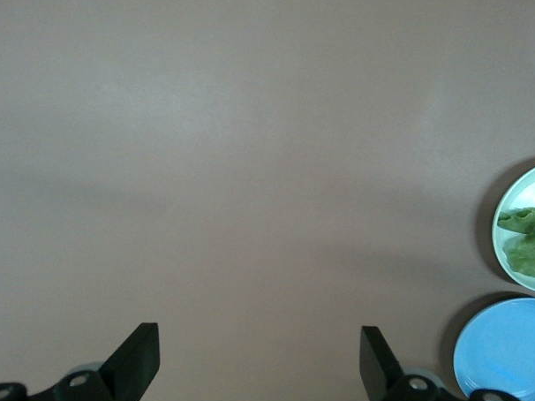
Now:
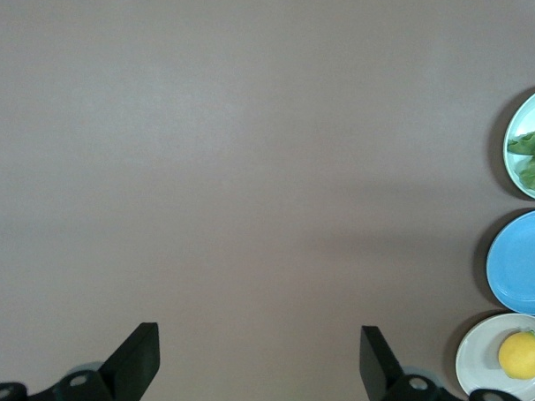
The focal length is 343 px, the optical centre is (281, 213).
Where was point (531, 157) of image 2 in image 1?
[523, 236]
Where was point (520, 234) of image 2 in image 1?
[499, 320]
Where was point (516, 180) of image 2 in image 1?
[503, 260]
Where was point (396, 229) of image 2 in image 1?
[359, 291]
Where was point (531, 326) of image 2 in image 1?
out of view
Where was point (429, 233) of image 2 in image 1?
[395, 302]
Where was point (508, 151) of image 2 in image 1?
[499, 226]
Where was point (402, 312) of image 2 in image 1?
[352, 383]
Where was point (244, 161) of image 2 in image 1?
[195, 188]
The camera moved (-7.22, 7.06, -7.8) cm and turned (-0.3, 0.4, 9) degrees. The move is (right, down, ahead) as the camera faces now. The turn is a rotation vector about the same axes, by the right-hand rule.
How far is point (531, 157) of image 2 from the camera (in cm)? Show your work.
Match in image 1: (523, 236)
Lens distortion: small
Corrected for the turn = (523, 236) rotated by (0.3, -0.4, -9) degrees = (520, 196)
Parallax in y = 196 − 157 = 39 px
Pixels from centre = 196 − 213 = -17 px
Depth = (focal length × move down − pixels from centre × move ahead) / parallax = (343 × 7.06 − (-17) × (-7.8)) / 39 = (2421.58 − 132.6) / 39 = 2288.98 / 39 = 58.7 cm
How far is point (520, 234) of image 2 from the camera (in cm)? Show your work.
Match in image 1: (499, 320)
Lens distortion: small
Corrected for the turn = (499, 320) rotated by (0.3, -0.4, -9) degrees = (509, 283)
Parallax in y = 283 − 234 = 49 px
Pixels from centre = 283 − 213 = 70 px
Depth = (focal length × move down − pixels from centre × move ahead) / parallax = (343 × 7.06 − 70 × (-7.8)) / 49 = (2421.58 − (-546)) / 49 = 2967.58 / 49 = 60.6 cm
